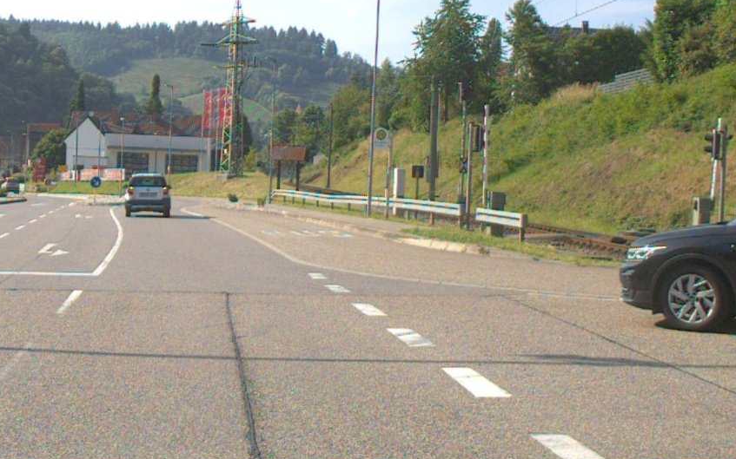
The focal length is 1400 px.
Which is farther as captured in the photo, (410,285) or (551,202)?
(551,202)

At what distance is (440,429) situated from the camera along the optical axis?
8.85 m

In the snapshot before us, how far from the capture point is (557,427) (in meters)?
9.09

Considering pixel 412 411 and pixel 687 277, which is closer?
pixel 412 411

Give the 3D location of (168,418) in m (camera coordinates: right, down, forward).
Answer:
(-1.28, 1.16, 8.96)

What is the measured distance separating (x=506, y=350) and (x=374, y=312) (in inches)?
138

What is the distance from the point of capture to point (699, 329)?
1533 centimetres

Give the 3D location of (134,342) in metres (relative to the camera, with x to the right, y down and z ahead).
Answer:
(-2.17, 1.01, 12.95)

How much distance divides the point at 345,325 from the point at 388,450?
22.1 feet

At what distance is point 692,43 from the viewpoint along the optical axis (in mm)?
69500

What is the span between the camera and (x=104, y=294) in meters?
17.8

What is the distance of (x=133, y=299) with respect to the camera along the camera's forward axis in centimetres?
1734

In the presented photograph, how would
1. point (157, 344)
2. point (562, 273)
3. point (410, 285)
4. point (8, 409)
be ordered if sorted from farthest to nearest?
point (562, 273), point (410, 285), point (157, 344), point (8, 409)

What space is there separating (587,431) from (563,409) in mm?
922

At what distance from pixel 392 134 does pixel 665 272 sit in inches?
1356

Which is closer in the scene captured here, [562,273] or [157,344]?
[157,344]

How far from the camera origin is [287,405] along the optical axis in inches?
379

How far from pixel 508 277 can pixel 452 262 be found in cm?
373

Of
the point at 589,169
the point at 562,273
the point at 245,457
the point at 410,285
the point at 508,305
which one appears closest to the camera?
the point at 245,457

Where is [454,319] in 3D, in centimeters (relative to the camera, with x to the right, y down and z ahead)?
(95, 95, 1589)

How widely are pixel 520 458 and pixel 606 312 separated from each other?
9205 mm

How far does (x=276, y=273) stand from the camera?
75.4 ft

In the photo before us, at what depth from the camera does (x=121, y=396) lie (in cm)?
972
